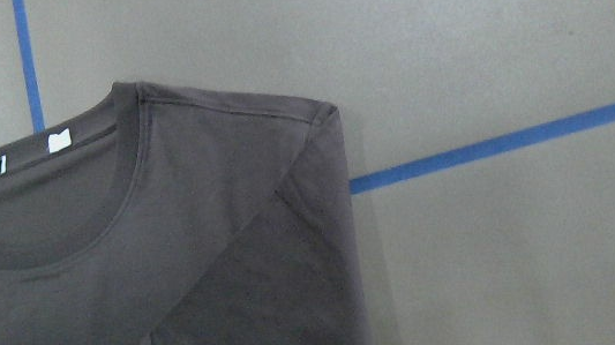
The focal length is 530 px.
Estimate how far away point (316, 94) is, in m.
0.346
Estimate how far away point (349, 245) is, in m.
0.328
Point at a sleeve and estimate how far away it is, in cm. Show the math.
Pixel: (264, 344)
Opposite edges: (177, 304), (359, 275)
Apparent size = √((359 - 177)² + (304 - 275)²) = 184 px
Real size ≈ 12.1 cm
Distance from the camera = focal length · real size / apparent size = 530 · 12.1 / 184 = 34.9 cm
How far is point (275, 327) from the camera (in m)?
0.335
